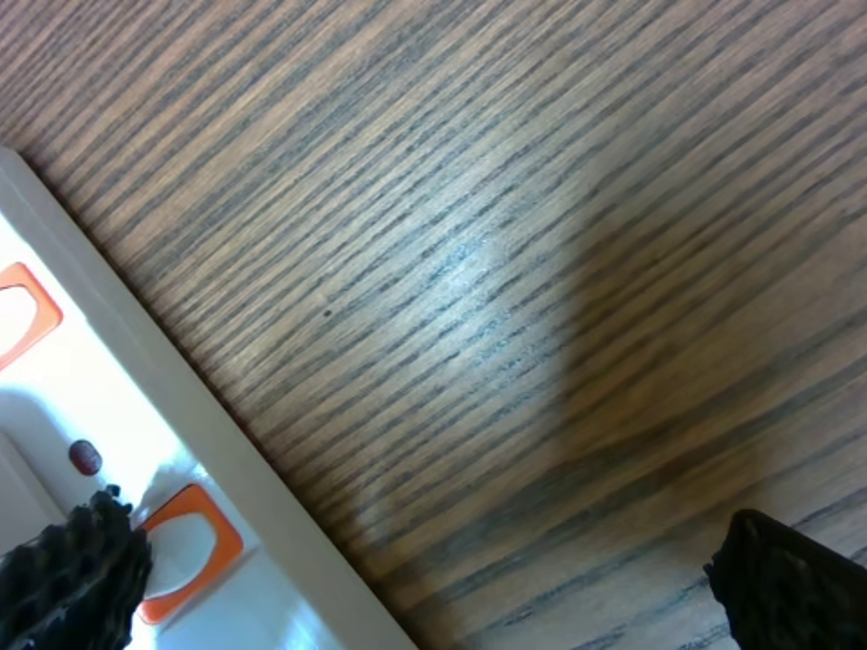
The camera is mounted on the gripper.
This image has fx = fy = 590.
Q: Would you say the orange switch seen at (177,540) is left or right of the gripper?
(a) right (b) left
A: (b) left
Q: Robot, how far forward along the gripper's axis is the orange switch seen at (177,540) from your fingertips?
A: 0.008 meters
